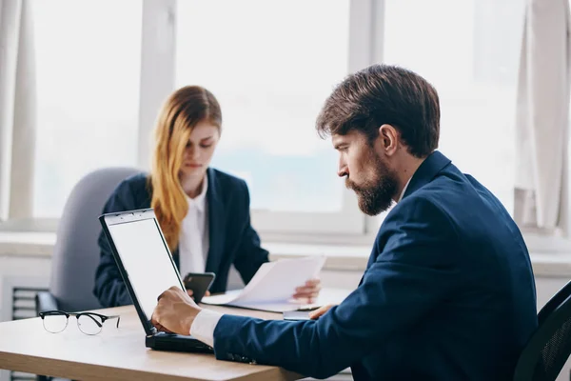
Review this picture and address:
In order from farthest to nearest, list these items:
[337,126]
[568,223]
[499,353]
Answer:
1. [568,223]
2. [337,126]
3. [499,353]

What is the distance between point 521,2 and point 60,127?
81.2 inches

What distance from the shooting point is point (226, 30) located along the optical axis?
322 cm

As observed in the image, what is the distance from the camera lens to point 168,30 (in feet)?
10.7

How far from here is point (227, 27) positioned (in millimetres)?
3219

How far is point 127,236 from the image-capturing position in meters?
1.51

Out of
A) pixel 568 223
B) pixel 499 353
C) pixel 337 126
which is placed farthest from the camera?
pixel 568 223

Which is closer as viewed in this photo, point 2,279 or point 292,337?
point 292,337

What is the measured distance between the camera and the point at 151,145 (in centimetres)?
237

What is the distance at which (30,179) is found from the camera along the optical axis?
10.3 feet

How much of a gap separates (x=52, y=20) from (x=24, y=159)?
0.66 meters

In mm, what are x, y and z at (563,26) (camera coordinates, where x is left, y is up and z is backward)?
(-1070, 631, -2836)

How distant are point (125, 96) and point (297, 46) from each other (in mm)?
805

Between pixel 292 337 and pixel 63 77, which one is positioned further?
pixel 63 77

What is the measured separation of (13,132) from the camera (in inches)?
125

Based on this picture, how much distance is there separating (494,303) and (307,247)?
5.93ft

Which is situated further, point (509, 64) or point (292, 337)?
point (509, 64)

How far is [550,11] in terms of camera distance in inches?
112

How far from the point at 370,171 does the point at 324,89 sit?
5.77 ft

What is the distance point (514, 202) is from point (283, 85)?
1073mm

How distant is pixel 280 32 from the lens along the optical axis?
3176 millimetres

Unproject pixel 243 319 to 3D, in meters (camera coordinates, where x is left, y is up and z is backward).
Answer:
(0.07, -0.23, -1.30)

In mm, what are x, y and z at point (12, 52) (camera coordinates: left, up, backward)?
(1156, 583, -3127)
